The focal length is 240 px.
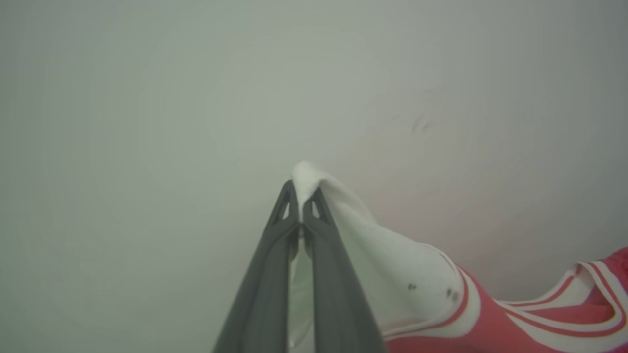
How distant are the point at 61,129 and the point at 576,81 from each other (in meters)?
0.520

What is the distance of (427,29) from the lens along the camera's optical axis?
21.3cm

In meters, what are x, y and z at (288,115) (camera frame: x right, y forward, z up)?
(-0.022, 0.230, 0.051)

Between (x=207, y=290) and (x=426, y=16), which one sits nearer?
(x=426, y=16)

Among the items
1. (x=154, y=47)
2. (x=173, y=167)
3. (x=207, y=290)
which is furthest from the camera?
(x=207, y=290)

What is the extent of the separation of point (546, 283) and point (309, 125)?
0.392 metres

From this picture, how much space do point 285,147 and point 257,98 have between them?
0.173 ft

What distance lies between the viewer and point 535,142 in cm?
24.9

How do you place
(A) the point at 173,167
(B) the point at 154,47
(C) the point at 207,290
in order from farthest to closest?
1. (C) the point at 207,290
2. (A) the point at 173,167
3. (B) the point at 154,47

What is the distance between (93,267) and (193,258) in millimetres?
122

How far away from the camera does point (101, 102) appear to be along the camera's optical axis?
0.711 ft

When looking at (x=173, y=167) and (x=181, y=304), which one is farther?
(x=181, y=304)

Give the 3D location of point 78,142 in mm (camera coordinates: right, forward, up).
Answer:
(-229, 227, 26)

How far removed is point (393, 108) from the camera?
0.232m

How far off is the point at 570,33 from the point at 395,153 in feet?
0.716

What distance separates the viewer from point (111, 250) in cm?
26.6

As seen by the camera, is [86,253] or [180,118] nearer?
[180,118]

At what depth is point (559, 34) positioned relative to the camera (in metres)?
0.243

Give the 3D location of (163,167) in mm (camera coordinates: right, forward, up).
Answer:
(-148, 239, 2)

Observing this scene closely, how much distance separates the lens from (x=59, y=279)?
0.905 ft

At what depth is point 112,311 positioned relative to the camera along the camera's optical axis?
0.295 metres

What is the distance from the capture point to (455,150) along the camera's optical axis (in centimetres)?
24.8

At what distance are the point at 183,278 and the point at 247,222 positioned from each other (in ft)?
0.364
